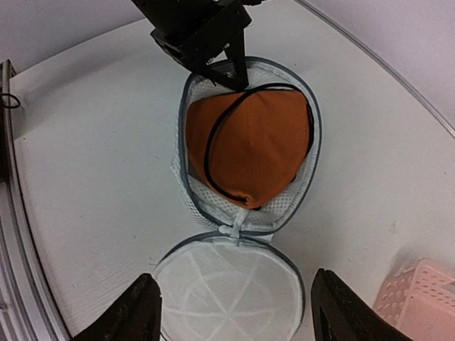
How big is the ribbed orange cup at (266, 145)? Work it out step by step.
Physical size ≈ 12.2 cm
Endpoints: (190, 162), (313, 136)
Size in pixels = √((313 − 190)² + (162 − 136)²) = 126 px
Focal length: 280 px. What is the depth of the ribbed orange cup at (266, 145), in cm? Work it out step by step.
Depth = focal length × physical size / size in pixels = 280 × 12.2 / 126 = 27.1 cm
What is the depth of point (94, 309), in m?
0.259
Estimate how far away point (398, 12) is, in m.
0.486
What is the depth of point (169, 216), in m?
0.331
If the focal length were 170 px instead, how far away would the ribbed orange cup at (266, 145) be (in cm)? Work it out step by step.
Depth = focal length × physical size / size in pixels = 170 × 12.2 / 126 = 16.5 cm
